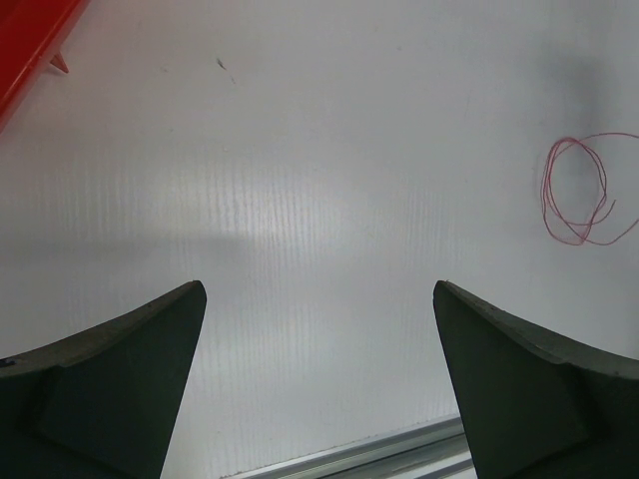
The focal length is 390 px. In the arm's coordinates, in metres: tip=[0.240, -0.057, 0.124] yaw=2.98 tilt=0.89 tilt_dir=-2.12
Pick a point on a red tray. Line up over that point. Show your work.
Red tray: at (34, 25)
Where the gripper would land: (244, 258)
Error right in the picture ≈ -0.093 m
Error up in the picture ≈ 0.095 m
Picture right, in the arm's axes = (cos(yaw), sin(yaw)) = (cos(2.98), sin(2.98)) = (-0.987, 0.161)
Picture up, in the arm's axes = (-sin(yaw), cos(yaw)) = (-0.161, -0.987)
Move = error right * picture right + error up * picture up = -0.093 * (-0.987, 0.161) + 0.095 * (-0.161, -0.987) = (0.076, -0.109) m
New position = tip + move = (0.240, -0.057) + (0.076, -0.109) = (0.316, -0.166) m
Length of the move = sqrt(0.076^2 + (-0.109)^2) = 0.133 m
Lined up to begin with (within 0.02 m)? 0.133 >= 0.02, so no
